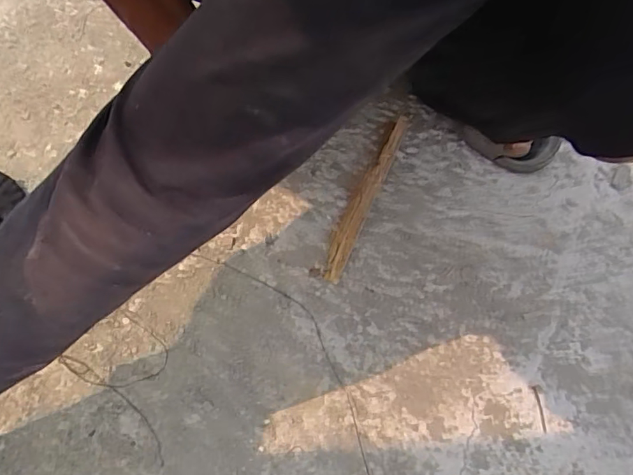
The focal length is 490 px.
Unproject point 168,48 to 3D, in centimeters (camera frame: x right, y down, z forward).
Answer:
(-6.7, -8.6, 22.3)

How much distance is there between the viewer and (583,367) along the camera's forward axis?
0.442 m

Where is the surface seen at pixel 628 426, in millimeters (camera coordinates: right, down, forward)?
(263, 159, 414)

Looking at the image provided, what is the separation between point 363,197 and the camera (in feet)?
1.759

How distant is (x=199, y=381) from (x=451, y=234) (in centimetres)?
29.3

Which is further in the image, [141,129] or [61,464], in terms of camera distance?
[61,464]

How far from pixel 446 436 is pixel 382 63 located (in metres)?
0.312

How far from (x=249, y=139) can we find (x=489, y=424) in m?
0.321

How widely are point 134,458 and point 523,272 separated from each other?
1.305 feet

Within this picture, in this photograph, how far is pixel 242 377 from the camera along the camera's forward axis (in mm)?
421

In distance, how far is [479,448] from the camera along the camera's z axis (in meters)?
0.396

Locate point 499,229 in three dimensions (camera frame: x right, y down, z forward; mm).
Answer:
(200, -9, 536)

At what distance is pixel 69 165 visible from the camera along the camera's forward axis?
0.788ft

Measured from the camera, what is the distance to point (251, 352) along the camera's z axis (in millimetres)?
433

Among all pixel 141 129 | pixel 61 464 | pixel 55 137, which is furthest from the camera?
pixel 55 137

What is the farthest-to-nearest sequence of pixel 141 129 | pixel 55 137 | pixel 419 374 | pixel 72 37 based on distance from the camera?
pixel 72 37 > pixel 55 137 > pixel 419 374 > pixel 141 129

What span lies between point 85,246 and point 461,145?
481mm

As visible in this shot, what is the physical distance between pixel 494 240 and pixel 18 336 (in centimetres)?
44.0

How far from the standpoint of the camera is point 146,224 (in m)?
0.232

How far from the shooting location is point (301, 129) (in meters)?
0.227

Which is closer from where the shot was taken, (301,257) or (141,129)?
(141,129)

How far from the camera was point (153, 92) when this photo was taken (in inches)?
8.67

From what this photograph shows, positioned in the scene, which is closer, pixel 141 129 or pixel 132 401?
pixel 141 129
